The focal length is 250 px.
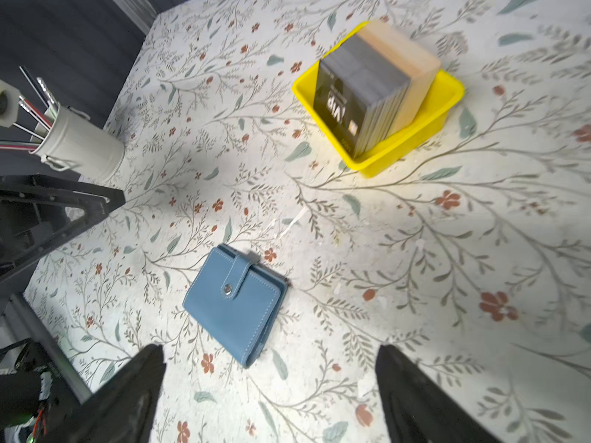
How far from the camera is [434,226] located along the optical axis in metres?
0.206

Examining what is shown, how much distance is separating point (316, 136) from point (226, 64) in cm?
23.5

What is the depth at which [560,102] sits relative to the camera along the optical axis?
19.8 centimetres

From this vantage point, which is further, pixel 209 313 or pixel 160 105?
pixel 160 105

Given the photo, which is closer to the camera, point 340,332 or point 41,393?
point 340,332

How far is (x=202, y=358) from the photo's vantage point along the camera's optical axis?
10.05 inches

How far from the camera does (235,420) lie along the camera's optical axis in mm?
222

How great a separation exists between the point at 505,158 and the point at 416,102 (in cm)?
7.6

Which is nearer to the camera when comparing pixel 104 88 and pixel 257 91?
pixel 257 91

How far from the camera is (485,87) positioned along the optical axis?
0.222 meters

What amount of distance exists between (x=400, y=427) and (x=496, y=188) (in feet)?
0.593

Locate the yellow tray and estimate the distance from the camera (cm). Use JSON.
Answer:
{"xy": [409, 145], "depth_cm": 22.0}

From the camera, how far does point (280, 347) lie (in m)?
0.226

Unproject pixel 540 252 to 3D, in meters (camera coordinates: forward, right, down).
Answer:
(0.178, 0.158, 0.019)

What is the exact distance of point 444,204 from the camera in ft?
0.683

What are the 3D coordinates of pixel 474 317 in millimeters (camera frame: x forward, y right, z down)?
(181, 119, 60)

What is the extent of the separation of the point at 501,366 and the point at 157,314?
32.9 cm

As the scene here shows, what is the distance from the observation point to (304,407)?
0.670 feet
